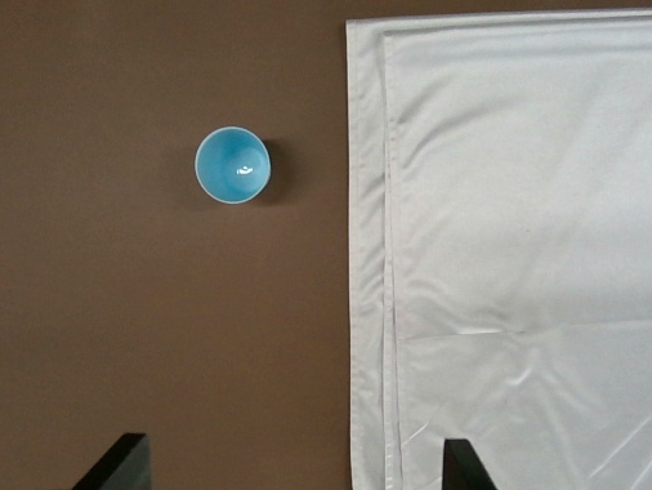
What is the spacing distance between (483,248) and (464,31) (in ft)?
0.81

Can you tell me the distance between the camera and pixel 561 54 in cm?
57.1

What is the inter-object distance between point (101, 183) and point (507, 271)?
0.50m

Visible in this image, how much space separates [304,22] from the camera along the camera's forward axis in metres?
0.58

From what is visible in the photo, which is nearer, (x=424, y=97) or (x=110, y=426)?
(x=424, y=97)

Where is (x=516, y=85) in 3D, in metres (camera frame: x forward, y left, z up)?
(0.576, -0.217, 0.181)

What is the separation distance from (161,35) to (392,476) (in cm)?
60.0

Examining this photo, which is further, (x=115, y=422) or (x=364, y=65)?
(x=115, y=422)

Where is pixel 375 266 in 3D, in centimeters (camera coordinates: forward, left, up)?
(59.8, -5.9, -2.6)

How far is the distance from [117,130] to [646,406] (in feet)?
2.39

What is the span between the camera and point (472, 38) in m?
0.57

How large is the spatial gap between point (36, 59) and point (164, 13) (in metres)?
0.16

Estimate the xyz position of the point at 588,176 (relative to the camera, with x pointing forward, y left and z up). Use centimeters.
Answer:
(58.3, -30.6, 8.0)

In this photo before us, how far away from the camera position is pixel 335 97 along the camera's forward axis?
1.919 ft

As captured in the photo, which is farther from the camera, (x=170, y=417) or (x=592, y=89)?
(x=170, y=417)

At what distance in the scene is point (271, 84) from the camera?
0.59 meters

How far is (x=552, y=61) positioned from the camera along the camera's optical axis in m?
0.57

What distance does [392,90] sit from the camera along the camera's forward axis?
57.9cm

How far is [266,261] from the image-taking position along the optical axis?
60.3cm

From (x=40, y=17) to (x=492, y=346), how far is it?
657 millimetres

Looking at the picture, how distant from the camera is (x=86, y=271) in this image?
609 millimetres
